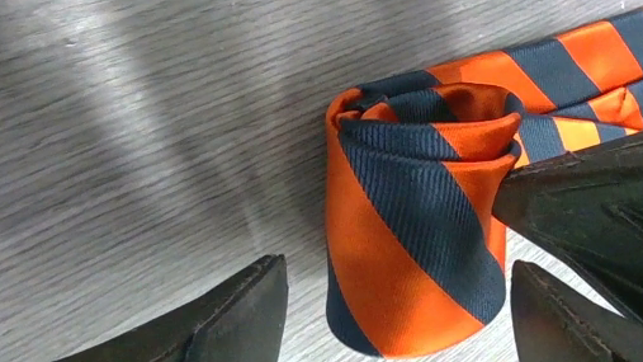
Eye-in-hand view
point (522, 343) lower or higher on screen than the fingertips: lower
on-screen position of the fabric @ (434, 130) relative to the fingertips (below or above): above
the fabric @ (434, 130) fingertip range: 1.6 inches
